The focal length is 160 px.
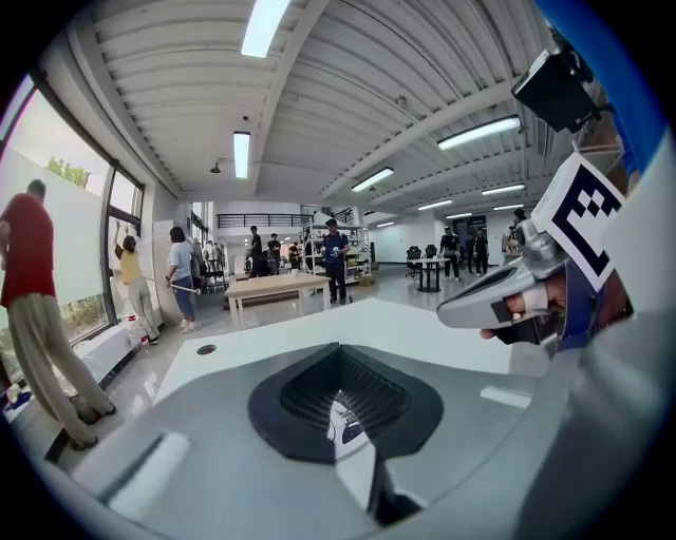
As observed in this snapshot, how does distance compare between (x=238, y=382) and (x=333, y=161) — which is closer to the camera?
(x=238, y=382)

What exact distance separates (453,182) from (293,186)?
4.145 metres

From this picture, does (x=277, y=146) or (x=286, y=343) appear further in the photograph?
(x=277, y=146)

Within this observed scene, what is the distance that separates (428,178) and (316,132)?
2.865m

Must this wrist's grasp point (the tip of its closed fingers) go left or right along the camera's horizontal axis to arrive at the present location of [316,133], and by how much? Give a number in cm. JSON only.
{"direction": "left", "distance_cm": 33.1}

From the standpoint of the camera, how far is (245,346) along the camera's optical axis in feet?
1.208

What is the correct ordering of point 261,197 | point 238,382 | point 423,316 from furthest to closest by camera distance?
point 261,197 → point 423,316 → point 238,382

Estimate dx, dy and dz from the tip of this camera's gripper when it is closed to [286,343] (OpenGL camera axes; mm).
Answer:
(-145, -146, -280)

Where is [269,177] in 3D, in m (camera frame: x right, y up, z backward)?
(-1.474, 1.958, -3.015)

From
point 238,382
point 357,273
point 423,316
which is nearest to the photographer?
point 238,382

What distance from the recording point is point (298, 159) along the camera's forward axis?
2.552 meters

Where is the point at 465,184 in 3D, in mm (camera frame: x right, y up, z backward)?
(3414, 2281, -3337)

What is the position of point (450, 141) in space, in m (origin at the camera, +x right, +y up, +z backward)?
(1.512, 1.716, -1.549)

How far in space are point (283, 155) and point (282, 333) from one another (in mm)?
2981

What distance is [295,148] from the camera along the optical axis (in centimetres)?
220.5

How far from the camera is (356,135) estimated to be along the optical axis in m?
2.011

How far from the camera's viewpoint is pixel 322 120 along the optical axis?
1.676m

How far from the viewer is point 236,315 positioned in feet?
3.972

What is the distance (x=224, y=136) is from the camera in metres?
1.577

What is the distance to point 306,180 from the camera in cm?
341.0

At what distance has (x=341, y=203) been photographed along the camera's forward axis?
4401mm

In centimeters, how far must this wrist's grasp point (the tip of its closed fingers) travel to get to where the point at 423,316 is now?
49.2

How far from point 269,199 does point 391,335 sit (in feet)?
13.892

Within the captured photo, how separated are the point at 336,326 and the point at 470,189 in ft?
18.232

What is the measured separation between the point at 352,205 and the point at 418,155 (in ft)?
7.615

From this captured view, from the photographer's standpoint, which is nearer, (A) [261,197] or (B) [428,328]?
(B) [428,328]

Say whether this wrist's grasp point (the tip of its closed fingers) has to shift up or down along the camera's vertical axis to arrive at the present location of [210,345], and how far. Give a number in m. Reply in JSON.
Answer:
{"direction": "down", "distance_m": 0.165}
